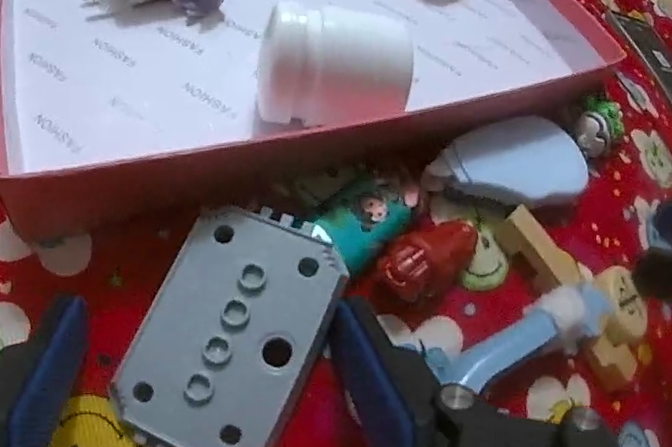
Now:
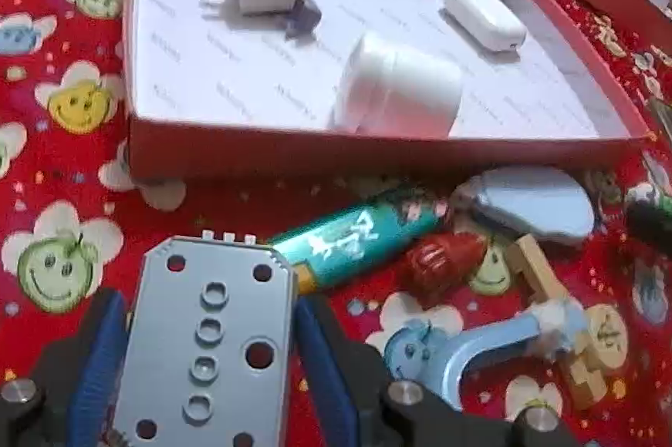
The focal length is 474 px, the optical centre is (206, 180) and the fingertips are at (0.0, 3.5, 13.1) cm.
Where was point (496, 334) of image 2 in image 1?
[508, 345]
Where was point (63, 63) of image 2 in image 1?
out of view
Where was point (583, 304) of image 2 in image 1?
[593, 270]
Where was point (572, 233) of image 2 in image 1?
[566, 190]
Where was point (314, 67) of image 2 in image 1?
[226, 51]
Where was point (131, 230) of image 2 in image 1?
[36, 310]
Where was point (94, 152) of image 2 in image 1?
out of view
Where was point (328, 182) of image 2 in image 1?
[265, 192]
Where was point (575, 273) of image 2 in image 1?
[576, 234]
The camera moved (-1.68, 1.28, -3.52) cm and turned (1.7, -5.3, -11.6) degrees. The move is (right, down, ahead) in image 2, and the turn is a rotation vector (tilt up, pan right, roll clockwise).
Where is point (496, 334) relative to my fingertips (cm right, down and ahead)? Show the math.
Match in image 1: (508, 345)
Lens distortion: too large to triangulate
Depth by eye ≈ 12.6 cm
Right of the camera ≈ 9.4 cm
Down from the camera ≈ 5.0 cm
Offset = (right, down, depth) - fingertips = (9.4, 5.0, 12.6) - (0.0, 3.5, 13.1) = (9.4, 1.5, -0.5) cm
Is that point where the fingertips would close? no
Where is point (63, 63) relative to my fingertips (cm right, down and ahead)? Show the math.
Match in image 1: out of view, so can't triangulate
Depth by eye ≈ 20.3 cm
Right of the camera ≈ -6.5 cm
Down from the camera ≈ -5.3 cm
Offset = (right, down, depth) - fingertips = (-6.5, -5.3, 20.3) - (0.0, 3.5, 13.1) = (-6.5, -8.8, 7.2) cm
Is that point where the fingertips would close? no
